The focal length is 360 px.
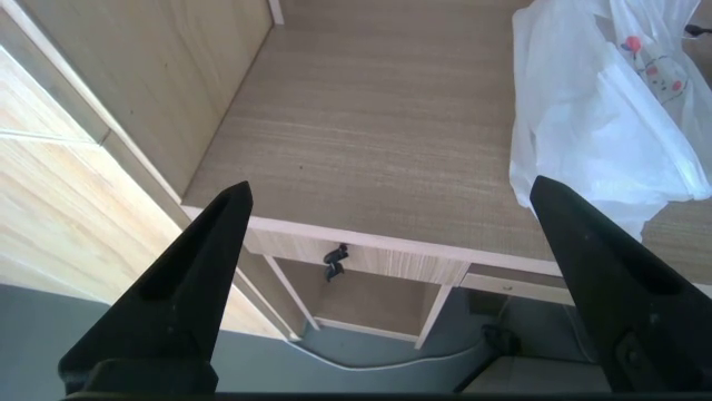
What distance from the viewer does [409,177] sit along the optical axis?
1.319 ft

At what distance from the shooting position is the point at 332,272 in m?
0.436

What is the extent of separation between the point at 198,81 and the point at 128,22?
0.106 metres

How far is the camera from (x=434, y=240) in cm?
36.2

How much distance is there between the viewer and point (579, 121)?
0.934ft

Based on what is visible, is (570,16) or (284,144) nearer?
(570,16)

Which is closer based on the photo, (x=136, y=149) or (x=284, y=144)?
(x=136, y=149)

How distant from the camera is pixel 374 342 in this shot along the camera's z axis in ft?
3.306

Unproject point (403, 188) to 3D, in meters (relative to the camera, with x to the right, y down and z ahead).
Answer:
(0.052, -0.020, 0.395)

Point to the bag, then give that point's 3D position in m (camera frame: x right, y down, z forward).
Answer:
(601,123), at (0.187, -0.064, 0.271)

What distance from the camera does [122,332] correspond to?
72 millimetres

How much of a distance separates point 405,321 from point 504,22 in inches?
27.31

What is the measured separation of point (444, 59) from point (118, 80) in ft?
1.312

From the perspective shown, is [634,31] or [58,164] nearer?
[58,164]

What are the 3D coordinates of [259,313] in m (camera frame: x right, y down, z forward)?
(-0.192, 0.213, 0.720)

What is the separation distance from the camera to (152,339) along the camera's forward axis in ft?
0.241

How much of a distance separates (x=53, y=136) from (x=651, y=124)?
461 mm

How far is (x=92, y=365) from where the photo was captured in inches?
2.64
